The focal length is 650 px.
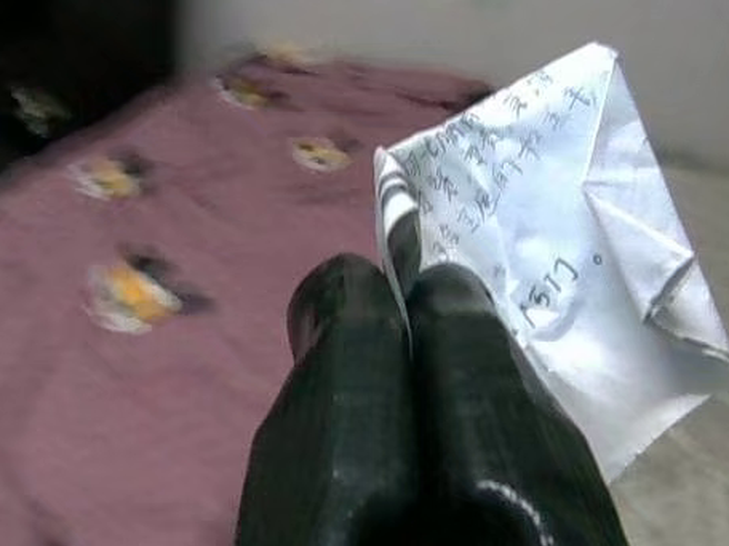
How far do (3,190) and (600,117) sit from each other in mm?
938

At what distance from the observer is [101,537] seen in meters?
0.45

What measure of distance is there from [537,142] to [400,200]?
33mm

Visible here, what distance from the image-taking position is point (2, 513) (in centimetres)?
41.1

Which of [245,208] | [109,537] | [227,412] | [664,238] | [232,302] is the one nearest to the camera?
[664,238]

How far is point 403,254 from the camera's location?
0.10 metres

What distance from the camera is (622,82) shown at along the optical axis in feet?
0.40

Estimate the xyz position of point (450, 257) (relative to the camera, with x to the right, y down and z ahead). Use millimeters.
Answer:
(16, -3, 124)

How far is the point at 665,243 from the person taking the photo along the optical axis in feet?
0.36

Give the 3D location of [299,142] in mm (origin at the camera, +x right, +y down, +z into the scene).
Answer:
(-107, -212, 1058)

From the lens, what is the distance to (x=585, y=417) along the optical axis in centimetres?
11.5

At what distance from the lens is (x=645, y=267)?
0.11 metres

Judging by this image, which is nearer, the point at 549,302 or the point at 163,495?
the point at 549,302

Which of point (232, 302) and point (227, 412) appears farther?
point (232, 302)

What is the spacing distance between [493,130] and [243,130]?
1008mm

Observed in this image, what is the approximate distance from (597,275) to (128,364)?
0.56 m

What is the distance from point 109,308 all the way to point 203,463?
24.4 cm

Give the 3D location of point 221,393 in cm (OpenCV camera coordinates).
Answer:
(-13.0, 10.9, 58.8)

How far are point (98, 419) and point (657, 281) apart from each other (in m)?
0.53

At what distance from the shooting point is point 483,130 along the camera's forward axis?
128 millimetres

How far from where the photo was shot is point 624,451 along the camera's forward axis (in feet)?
0.38

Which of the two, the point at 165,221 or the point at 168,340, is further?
the point at 165,221

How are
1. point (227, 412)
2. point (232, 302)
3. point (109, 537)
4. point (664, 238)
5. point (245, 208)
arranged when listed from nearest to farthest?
point (664, 238) → point (109, 537) → point (227, 412) → point (232, 302) → point (245, 208)
